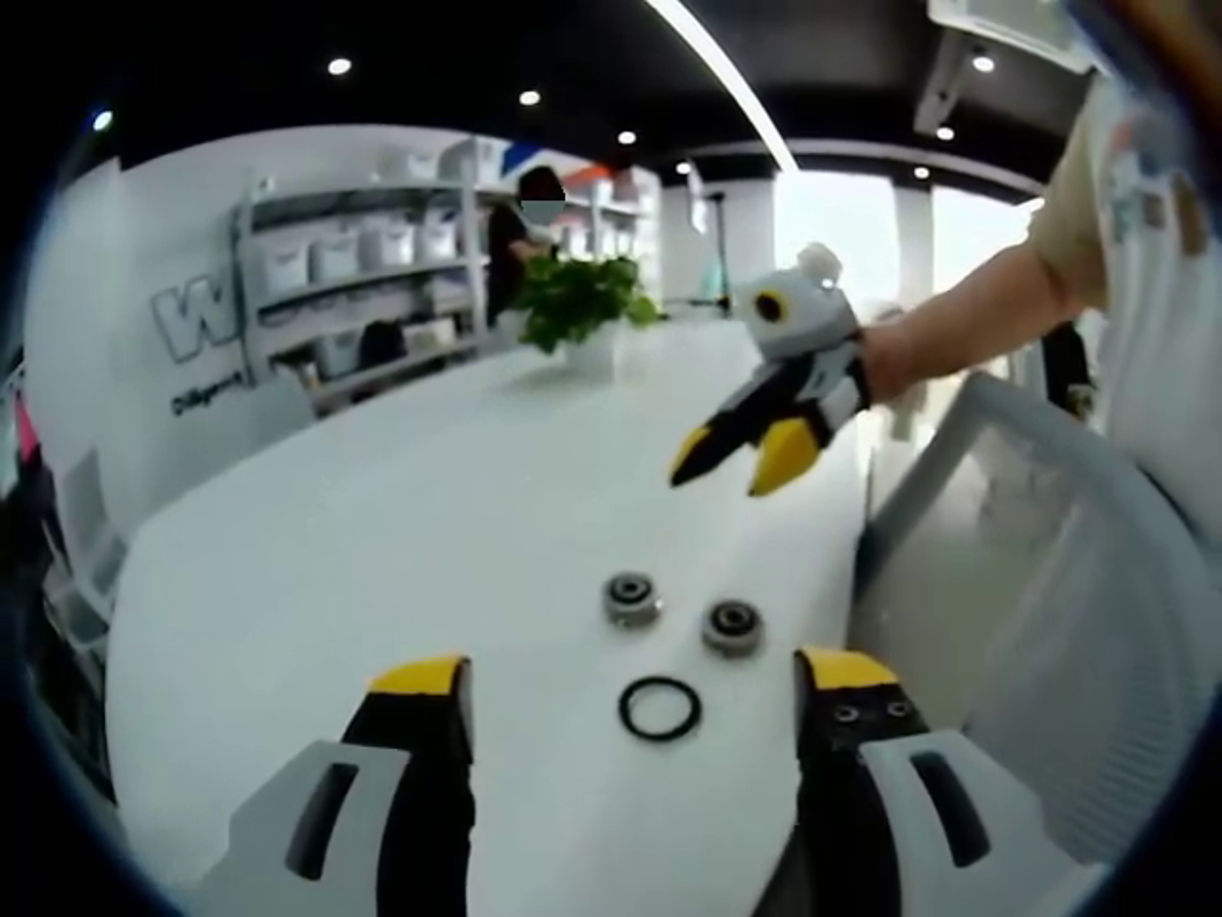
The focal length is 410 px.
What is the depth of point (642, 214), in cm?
418.2
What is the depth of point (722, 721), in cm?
19.7
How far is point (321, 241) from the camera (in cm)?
137.0
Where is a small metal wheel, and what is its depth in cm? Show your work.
Location: (631, 597)
Edges: (604, 599), (659, 599)
Size in pixels = 659 - 604 = 55 px
Real size ≈ 3.9 cm
Depth = focal length × real size / size in pixels = 410 × 3.9 / 55 = 29.1 cm
